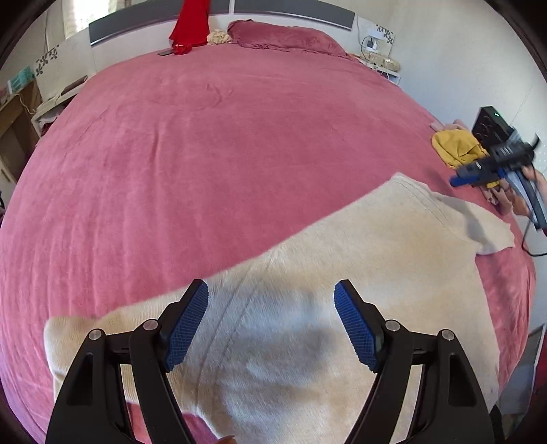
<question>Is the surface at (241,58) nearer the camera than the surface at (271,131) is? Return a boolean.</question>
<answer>False</answer>
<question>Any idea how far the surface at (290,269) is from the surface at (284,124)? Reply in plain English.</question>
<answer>My estimate is 259 mm.</answer>
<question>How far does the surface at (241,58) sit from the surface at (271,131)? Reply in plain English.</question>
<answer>approx 534 mm</answer>
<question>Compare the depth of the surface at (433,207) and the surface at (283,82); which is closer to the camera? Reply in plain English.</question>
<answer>The surface at (433,207) is closer.</answer>
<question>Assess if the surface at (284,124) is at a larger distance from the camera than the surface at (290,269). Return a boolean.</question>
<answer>True</answer>
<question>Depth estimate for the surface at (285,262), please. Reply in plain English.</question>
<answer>202 mm from the camera.</answer>
